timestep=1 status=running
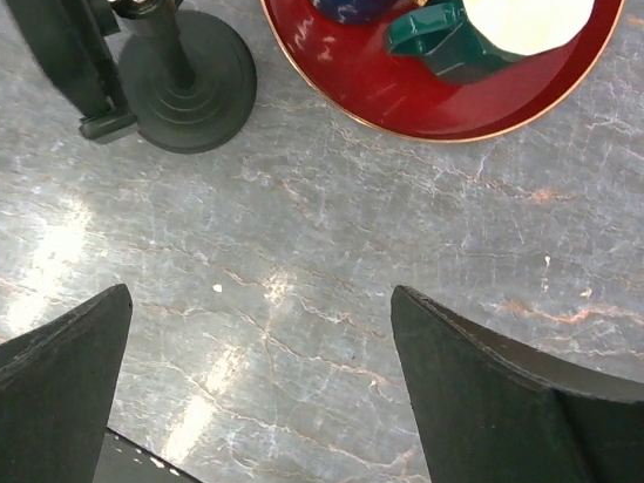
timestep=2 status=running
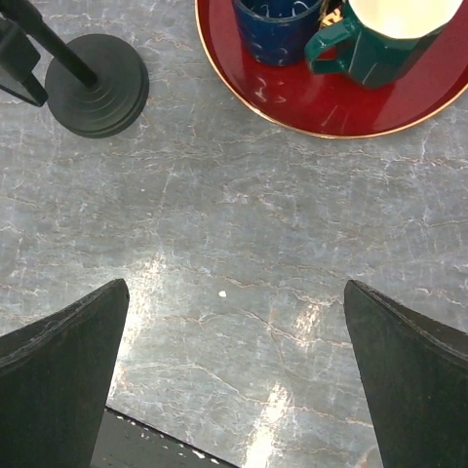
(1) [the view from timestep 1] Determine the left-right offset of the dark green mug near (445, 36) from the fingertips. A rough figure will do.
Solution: Right by 122 millimeters
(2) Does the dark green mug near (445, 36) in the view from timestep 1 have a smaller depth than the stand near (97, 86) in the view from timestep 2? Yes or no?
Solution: Yes
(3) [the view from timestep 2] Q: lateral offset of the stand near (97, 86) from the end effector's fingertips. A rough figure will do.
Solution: Left by 142 millimeters
